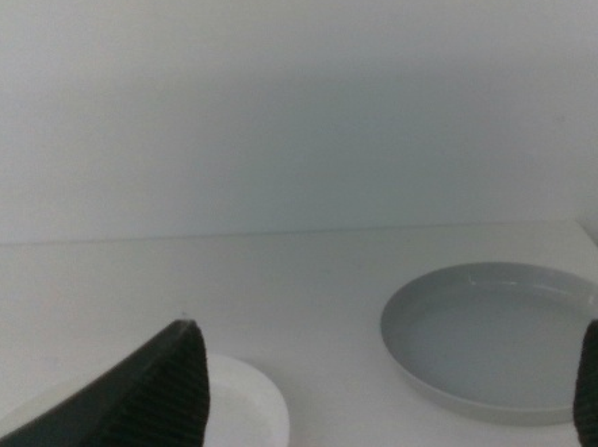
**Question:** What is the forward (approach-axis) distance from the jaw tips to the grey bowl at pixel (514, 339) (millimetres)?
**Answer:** 302mm.

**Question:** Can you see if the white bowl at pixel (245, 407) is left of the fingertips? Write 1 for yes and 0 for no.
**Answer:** 1

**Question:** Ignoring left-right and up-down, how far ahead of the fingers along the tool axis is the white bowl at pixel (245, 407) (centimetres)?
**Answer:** Roughly 22.7cm.

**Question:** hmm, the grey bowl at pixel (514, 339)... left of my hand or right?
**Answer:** The grey bowl at pixel (514, 339)? right.

